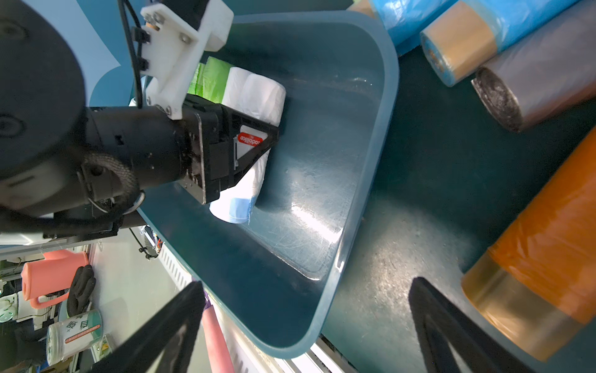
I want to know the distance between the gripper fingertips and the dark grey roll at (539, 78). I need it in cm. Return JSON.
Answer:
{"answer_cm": 16}
